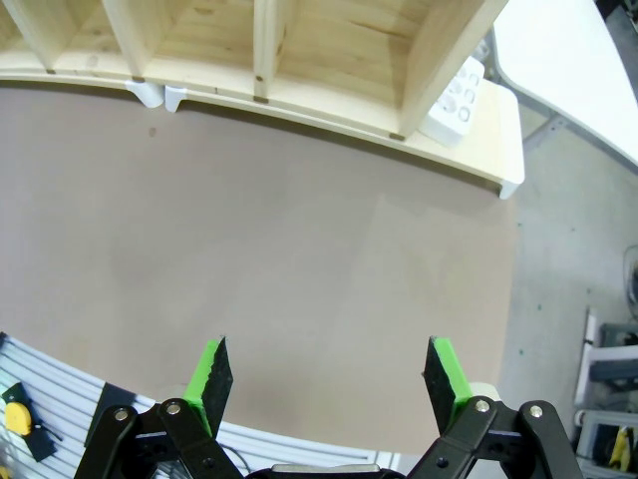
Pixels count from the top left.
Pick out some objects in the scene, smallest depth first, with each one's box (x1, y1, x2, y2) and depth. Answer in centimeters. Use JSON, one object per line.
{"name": "wooden shelf", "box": [53, 1, 132, 79], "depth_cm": 43.0}
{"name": "wooden shelf", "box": [143, 0, 254, 99], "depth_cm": 45.3}
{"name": "white power strip", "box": [419, 57, 484, 147], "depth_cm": 45.5}
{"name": "white table", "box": [493, 0, 638, 165], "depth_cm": 72.3}

